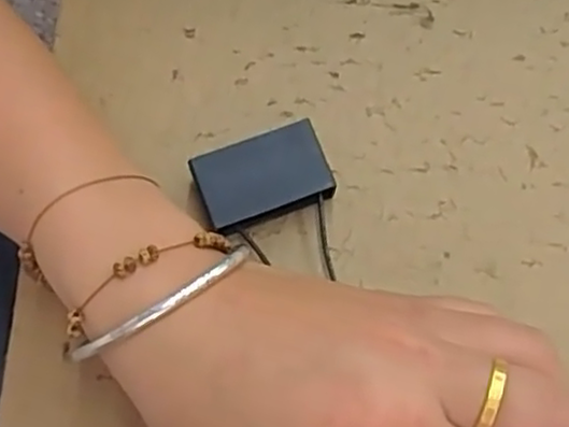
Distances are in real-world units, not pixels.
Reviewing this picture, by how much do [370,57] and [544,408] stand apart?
16.8 cm

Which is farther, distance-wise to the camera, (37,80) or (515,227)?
(515,227)

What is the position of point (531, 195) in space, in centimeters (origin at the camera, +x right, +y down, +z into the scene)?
(9.3, -0.7, 27.3)

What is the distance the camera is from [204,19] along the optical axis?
0.305 metres

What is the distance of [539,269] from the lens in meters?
0.260

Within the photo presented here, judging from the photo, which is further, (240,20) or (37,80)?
(240,20)

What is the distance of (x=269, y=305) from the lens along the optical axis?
0.196m

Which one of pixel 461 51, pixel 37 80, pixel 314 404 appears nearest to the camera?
pixel 314 404

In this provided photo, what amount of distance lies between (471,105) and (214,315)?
14.9 centimetres

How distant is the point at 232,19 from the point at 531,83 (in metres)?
0.127

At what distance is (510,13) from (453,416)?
0.635 feet

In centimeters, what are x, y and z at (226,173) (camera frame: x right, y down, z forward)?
(-2.1, -1.4, 25.6)

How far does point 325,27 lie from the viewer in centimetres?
30.2

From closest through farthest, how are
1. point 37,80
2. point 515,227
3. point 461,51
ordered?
point 37,80 → point 515,227 → point 461,51

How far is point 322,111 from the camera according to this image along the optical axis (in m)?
0.287

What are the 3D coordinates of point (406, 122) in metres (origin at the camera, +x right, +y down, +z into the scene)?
(0.048, -0.036, 0.284)

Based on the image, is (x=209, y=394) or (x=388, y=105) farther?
(x=388, y=105)

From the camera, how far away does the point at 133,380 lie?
19.8 cm

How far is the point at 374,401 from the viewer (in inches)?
6.70

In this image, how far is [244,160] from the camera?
10.16 inches

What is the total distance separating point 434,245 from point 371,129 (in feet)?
0.174

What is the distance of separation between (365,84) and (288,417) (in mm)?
161

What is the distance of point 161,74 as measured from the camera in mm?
294
